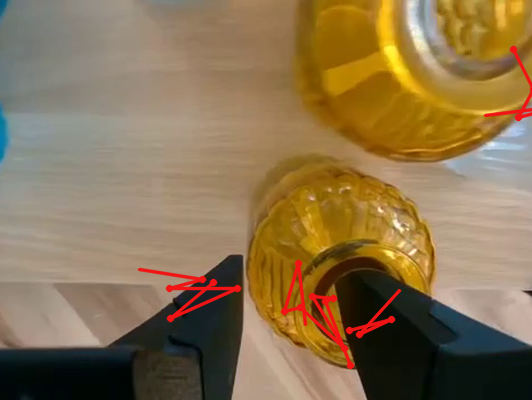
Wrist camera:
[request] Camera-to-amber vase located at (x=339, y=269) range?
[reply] 102 mm.
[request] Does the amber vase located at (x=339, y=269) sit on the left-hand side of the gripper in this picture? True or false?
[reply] False.
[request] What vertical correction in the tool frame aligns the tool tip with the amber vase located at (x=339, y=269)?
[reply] 4 mm up.
